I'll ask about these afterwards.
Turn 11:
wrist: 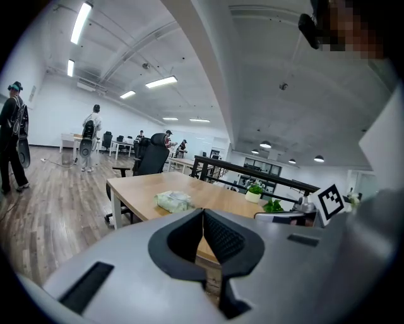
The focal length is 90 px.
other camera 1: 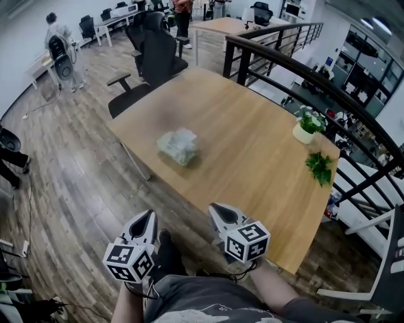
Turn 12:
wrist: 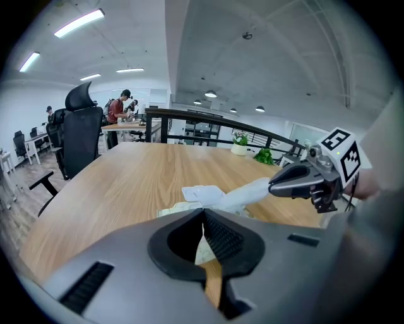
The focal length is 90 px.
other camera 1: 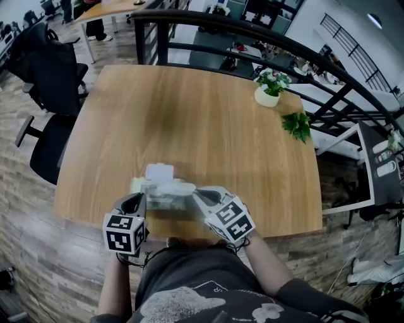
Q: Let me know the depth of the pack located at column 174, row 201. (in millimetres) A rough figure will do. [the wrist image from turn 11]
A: Approx. 396 mm
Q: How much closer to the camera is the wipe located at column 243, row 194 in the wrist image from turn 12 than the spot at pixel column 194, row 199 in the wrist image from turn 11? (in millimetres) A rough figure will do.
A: 416 mm
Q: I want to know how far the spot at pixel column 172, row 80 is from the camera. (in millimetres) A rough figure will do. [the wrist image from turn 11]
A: Approx. 2062 mm
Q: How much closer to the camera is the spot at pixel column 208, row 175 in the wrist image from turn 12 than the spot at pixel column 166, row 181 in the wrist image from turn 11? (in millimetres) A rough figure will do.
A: 405 mm
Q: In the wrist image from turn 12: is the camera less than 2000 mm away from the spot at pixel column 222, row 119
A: Yes
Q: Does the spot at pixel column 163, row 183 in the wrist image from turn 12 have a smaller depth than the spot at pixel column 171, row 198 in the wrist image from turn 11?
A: Yes
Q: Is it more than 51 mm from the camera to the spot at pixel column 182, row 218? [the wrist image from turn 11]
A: Yes
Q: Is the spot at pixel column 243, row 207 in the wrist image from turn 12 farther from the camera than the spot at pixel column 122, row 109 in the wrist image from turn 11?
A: No
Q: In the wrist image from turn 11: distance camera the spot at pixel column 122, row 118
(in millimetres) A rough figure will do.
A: Approx. 3802 mm
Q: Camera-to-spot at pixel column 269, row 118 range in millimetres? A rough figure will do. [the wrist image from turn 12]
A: Approx. 5015 mm
